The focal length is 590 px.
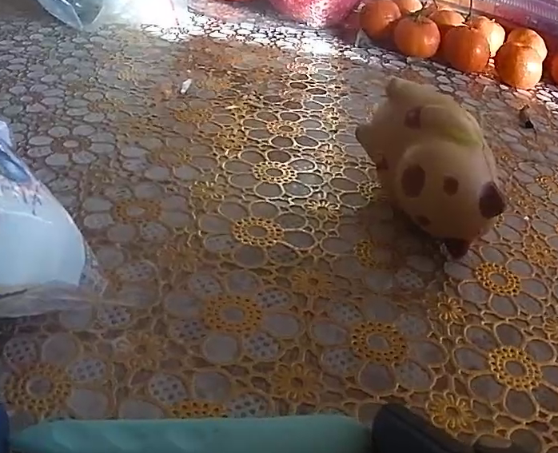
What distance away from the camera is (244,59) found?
1.262 ft

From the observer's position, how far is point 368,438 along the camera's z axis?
5.79 inches

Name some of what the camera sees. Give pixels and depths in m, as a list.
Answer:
- teal stick (192, 442): 0.140 m

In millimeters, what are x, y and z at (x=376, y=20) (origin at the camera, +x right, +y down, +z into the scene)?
(78, -158, 435)

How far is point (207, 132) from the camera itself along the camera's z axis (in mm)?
296

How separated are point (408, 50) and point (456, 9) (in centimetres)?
8.5

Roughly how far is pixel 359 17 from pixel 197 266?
31.0cm

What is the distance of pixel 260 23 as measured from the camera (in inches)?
17.83

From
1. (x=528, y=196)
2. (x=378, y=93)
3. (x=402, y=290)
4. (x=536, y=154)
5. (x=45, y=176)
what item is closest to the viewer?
(x=402, y=290)

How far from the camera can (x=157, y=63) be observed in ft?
1.20

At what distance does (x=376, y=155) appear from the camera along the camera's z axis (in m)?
0.25

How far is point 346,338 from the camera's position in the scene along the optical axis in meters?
0.19

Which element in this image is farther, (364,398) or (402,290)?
(402,290)

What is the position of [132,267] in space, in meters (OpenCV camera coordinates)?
(-0.052, 0.014, 0.207)

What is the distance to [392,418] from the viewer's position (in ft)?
0.42

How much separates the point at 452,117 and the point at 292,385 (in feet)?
0.42

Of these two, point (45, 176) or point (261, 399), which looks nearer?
point (261, 399)

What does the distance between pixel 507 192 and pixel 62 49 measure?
0.30 metres
